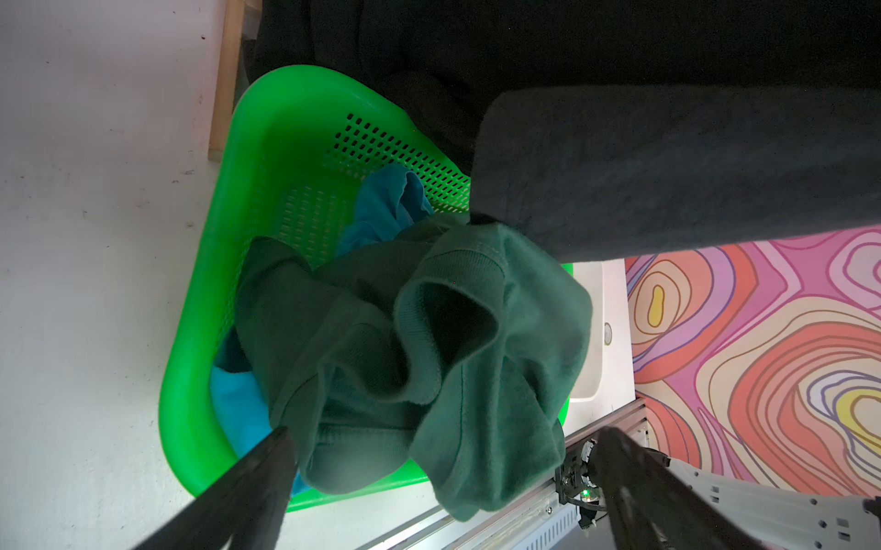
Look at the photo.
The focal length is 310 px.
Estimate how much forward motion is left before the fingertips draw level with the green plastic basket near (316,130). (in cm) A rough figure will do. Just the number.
20

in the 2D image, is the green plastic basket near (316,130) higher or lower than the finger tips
higher

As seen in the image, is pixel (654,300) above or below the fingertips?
above

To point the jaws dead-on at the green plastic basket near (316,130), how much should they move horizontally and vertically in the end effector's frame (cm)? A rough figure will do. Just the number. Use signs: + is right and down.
[-10, -7]

